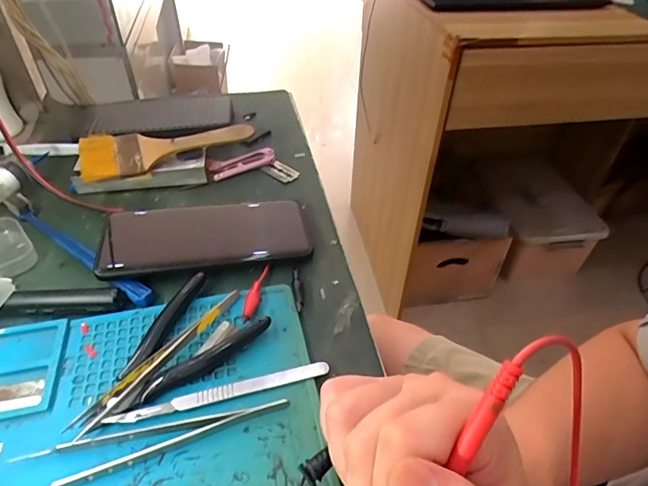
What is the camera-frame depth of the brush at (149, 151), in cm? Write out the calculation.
Edges: (79, 160), (253, 133)
Real size across the view ≈ 17.4 cm
Size in the image = √((253 − 79)² + (160 − 133)²) = 176 px
Focal length ≈ 440 px
Distance from the camera = focal length × real size / size in the image = 440 × 17.4 / 176 = 43.5 cm
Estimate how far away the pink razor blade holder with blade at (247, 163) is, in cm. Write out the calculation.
Edges: (206, 169), (298, 171)
Real size across the view ≈ 9.5 cm
Size in the image = √((298 − 206)² + (171 − 169)²) = 92 px
Distance from the camera = focal length × real size / size in the image = 440 × 9.5 / 92 = 45.4 cm
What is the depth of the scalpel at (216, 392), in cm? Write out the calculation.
Edges: (101, 423), (328, 366)
Real size across the view ≈ 14.5 cm
Size in the image = √((328 − 101)² + (423 − 366)²) = 234 px
Distance from the camera = focal length × real size / size in the image = 440 × 14.5 / 234 = 27.3 cm
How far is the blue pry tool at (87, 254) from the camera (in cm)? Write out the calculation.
Edges: (20, 215), (152, 303)
Real size across the view ≈ 12.9 cm
Size in the image = √((152 − 20)² + (303 − 215)²) = 159 px
Distance from the camera = focal length × real size / size in the image = 440 × 12.9 / 159 = 35.7 cm
